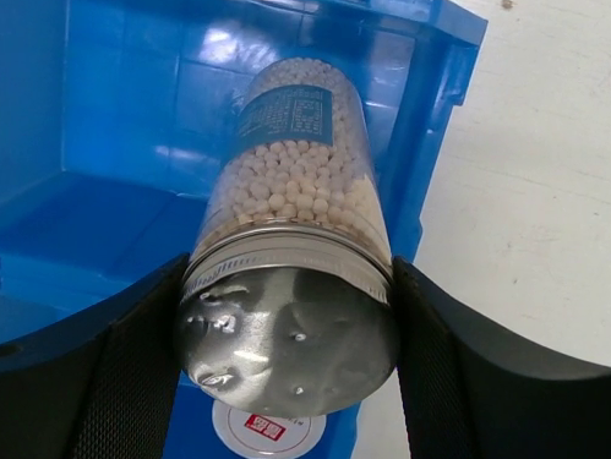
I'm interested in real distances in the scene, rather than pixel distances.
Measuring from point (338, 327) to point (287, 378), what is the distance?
2.0cm

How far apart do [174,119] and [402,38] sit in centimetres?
14.5

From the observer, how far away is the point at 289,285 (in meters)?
0.11

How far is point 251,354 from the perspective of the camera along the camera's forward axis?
11.7 centimetres

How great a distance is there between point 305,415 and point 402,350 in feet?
0.10

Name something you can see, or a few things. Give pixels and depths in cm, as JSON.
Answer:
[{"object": "cap", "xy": [288, 347], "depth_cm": 11.7}]

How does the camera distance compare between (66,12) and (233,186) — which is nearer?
(233,186)

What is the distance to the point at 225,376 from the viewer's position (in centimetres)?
12.0

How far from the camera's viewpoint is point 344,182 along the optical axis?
0.468ft

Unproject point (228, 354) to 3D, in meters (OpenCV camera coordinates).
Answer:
(-0.019, 0.030, 0.117)

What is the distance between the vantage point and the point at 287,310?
113mm

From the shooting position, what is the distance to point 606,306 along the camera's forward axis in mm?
337

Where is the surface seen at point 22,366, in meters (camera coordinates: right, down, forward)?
(-0.038, 0.019, 0.066)

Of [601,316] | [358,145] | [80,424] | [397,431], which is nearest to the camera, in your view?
[80,424]

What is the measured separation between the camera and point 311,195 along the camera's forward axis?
0.13 m

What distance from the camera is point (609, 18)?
26.5 centimetres

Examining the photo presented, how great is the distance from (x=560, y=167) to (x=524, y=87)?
5.8cm

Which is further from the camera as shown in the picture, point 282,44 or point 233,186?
point 282,44
